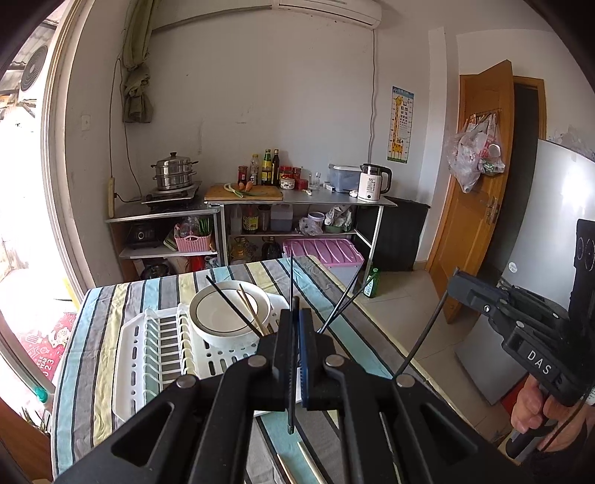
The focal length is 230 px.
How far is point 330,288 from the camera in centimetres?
60.9

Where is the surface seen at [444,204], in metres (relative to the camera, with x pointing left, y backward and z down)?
(-1.411, -1.778, -0.484)

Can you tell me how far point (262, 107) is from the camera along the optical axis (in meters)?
1.356

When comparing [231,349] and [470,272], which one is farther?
[470,272]

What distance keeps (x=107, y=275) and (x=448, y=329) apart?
7.692 feet

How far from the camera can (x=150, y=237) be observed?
1245mm

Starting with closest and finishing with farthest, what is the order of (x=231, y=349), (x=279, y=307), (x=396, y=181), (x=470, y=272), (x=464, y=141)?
(x=231, y=349) < (x=279, y=307) < (x=464, y=141) < (x=470, y=272) < (x=396, y=181)

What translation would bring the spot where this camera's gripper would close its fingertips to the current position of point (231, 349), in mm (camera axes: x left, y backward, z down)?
(121, -274, 146)

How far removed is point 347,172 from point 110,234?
1615 mm

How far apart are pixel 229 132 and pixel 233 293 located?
137.2cm

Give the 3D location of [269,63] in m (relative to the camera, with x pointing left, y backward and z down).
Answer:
(0.176, -1.197, -1.366)

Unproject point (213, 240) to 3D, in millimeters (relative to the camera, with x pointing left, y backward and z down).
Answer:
(477, -1301, -92)

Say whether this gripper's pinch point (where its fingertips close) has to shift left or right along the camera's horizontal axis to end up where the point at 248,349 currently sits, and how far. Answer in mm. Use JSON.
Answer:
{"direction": "left", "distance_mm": 86}

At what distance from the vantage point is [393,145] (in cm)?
166.7

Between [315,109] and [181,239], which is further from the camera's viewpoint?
[315,109]

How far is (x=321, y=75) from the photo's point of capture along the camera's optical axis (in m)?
1.297

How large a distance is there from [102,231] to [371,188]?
165.2 centimetres

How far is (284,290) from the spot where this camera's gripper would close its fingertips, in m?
0.461

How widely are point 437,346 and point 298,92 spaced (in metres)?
2.019

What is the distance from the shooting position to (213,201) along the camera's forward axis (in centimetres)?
116.3

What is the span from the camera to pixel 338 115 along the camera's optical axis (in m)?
1.476

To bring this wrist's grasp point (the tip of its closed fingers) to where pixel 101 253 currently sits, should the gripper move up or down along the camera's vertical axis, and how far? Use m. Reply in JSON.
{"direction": "up", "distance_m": 0.049}

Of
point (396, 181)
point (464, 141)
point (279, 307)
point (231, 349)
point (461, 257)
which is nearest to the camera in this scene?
point (231, 349)

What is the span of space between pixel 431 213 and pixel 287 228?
4.393 feet

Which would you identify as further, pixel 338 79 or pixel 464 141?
pixel 338 79

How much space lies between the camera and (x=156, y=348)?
368 mm

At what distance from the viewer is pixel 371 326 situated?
0.486 meters
